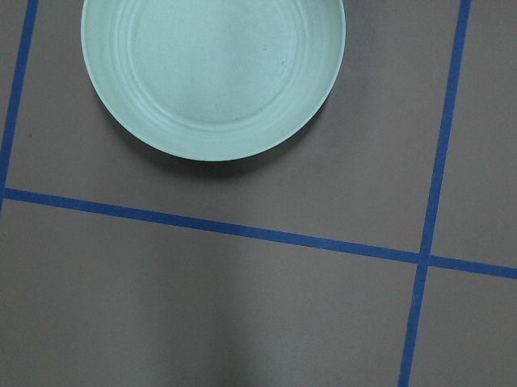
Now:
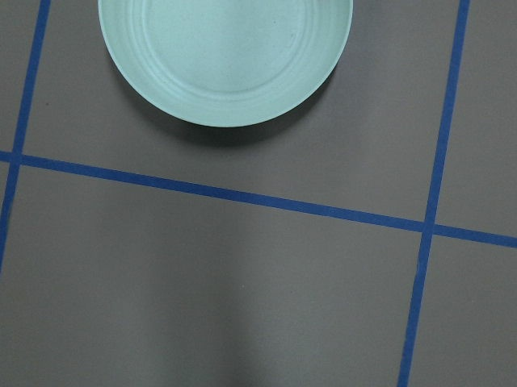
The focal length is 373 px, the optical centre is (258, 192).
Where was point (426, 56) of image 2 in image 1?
[421, 82]
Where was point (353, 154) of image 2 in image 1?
[346, 184]
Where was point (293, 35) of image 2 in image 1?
[284, 62]
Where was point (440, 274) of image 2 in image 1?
[436, 306]
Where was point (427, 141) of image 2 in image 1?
[423, 170]
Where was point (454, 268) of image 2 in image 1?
[450, 300]
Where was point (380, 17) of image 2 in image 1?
[373, 42]
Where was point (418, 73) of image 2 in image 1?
[414, 100]
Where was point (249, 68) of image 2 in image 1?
[238, 97]
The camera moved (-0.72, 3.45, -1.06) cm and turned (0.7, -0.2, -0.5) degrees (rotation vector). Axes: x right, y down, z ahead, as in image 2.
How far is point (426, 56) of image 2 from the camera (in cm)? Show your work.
Same point in image 1: (421, 82)
Lens distortion: small
With the camera's turn undone = (421, 82) rotated by (-0.7, 0.2, 0.5) degrees = (423, 88)
Shift in y = 88 - 56 = 32 px
Pixels from centre = 88 - 192 = -104 px
Depth = (focal length · move down - pixels from centre · move ahead) / shift = (373 · 3.45 - (-104) · (-1.06)) / 32 = (1286.85 - 110.24) / 32 = 1176.61 / 32 = 36.8 cm
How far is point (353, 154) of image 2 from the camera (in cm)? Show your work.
Same point in image 1: (346, 184)
Lens distortion: small
With the camera's turn undone = (346, 184) rotated by (-0.7, 0.2, 0.5) degrees = (347, 189)
Shift in y = 189 - 154 = 35 px
Pixels from centre = 189 - 192 = -3 px
Depth = (focal length · move down - pixels from centre · move ahead) / shift = (373 · 3.45 - (-3) · (-1.06)) / 35 = (1286.85 - 3.18) / 35 = 1283.67 / 35 = 36.7 cm
